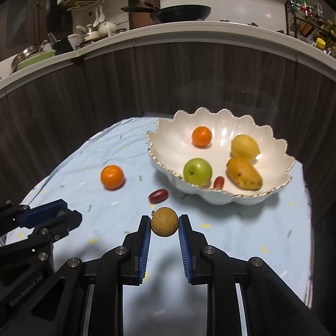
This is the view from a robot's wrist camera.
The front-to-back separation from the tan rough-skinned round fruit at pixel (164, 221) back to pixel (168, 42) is 0.332 metres.
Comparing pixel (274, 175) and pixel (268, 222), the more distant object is pixel (274, 175).
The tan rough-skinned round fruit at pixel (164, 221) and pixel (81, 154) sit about 0.347 metres from each other.
